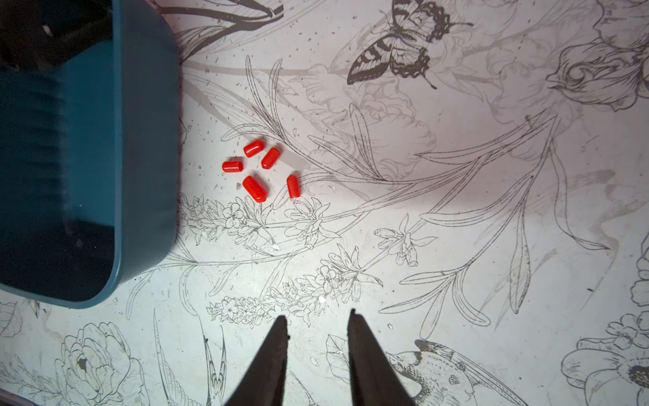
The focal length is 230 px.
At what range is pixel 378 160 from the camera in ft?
0.600

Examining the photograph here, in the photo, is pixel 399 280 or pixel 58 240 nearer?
pixel 399 280

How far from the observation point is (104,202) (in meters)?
0.240

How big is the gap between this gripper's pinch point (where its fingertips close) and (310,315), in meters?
0.119

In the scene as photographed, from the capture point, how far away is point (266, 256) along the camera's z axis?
0.209 meters

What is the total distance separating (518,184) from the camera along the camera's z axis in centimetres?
16.4

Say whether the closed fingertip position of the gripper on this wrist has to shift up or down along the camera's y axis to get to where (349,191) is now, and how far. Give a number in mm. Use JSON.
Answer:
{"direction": "up", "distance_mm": 56}

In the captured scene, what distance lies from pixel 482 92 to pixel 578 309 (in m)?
0.160

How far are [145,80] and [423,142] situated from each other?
21.1cm

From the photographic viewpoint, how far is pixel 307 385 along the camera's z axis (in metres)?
0.210

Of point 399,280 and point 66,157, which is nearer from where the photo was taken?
point 399,280

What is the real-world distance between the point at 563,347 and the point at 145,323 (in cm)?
37.2

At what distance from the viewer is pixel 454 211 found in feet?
0.571

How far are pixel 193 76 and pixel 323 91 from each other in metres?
0.124

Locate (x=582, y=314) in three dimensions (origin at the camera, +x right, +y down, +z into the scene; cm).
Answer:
(18.7, 7.6, 16.2)

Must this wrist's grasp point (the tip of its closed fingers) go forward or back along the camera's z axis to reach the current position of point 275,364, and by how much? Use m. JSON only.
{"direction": "back", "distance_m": 0.025}

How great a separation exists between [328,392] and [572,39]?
12.26 inches

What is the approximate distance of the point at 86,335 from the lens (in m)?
0.263

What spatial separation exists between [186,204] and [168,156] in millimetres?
46

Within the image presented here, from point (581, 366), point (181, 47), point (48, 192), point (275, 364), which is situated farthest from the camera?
point (48, 192)

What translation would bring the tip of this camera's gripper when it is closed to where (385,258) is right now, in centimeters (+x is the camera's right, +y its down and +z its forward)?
(5.4, -0.5, 9.2)

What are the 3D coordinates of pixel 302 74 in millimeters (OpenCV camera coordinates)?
(-13, -96, 190)

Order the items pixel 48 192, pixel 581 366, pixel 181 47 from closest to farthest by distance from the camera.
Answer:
pixel 581 366, pixel 181 47, pixel 48 192

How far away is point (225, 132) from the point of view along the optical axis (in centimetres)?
20.8

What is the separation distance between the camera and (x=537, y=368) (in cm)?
17.0

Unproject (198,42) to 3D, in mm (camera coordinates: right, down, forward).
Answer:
(-109, -132, 207)

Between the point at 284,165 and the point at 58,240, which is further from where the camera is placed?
the point at 58,240
